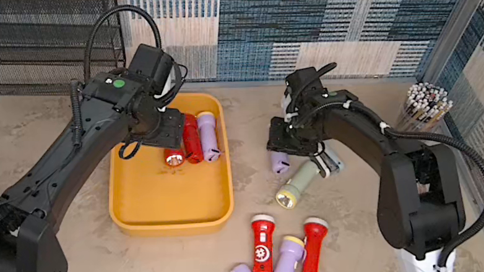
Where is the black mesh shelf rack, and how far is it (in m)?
(29, 23), 1.114 m
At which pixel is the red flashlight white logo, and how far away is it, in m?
(262, 227), 0.934 m
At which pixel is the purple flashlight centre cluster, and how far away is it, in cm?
(291, 252), 89.8 cm
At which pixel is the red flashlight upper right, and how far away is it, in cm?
(314, 230), 92.6 cm
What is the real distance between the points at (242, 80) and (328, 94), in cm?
46.4
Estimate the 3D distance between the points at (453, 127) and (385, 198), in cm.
67.0
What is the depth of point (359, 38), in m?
1.165
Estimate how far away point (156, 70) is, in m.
0.703
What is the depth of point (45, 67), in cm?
120.6
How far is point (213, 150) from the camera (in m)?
1.049
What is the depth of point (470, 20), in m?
1.078
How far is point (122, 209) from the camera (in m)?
0.989
